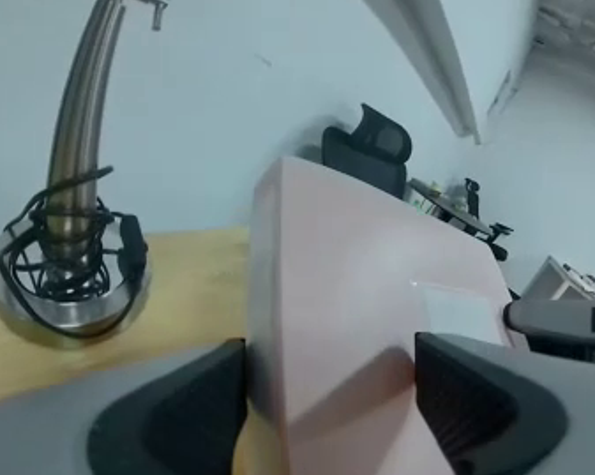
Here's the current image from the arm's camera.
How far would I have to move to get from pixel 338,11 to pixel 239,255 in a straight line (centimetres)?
around 76.4 centimetres
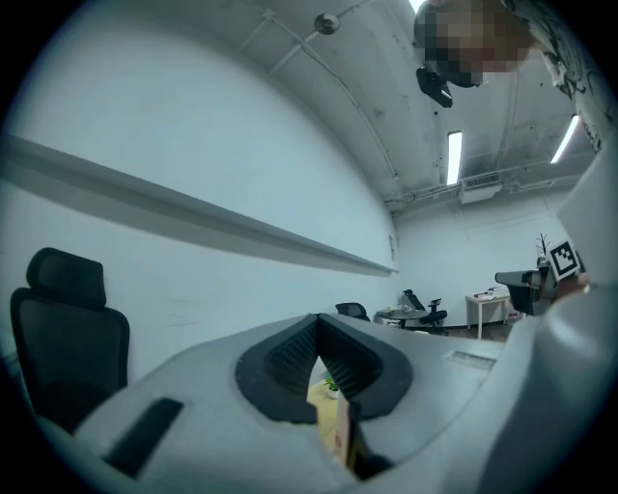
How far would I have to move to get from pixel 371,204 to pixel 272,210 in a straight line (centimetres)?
around 191.8 centimetres
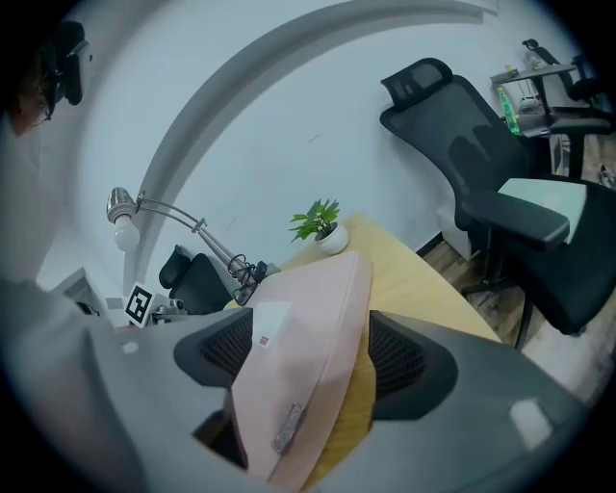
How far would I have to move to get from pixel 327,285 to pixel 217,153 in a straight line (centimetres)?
around 80.3 centimetres
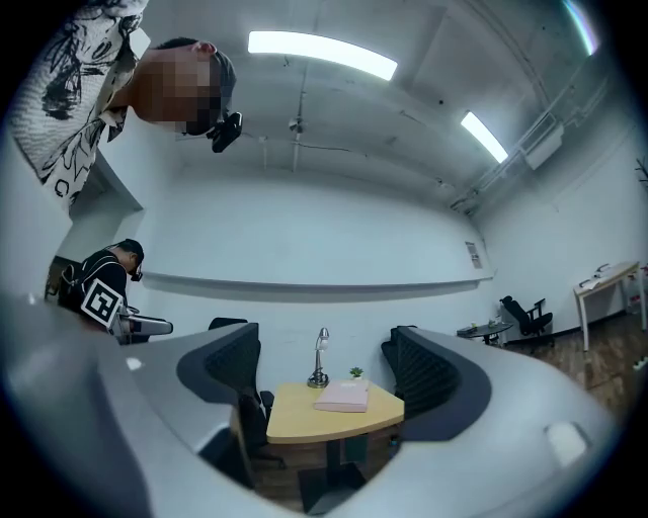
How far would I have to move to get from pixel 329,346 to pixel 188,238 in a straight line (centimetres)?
around 176.4 centimetres
